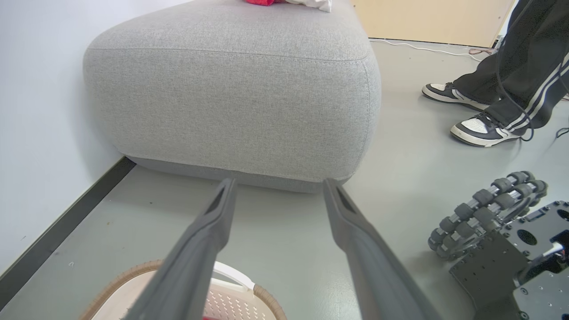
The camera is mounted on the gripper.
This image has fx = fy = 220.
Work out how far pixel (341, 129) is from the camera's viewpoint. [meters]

0.339m

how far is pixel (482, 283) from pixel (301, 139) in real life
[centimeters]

33.7cm

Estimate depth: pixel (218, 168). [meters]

0.452m

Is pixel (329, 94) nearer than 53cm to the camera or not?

yes

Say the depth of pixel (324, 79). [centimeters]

30.8cm

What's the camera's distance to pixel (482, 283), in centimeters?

30.3cm

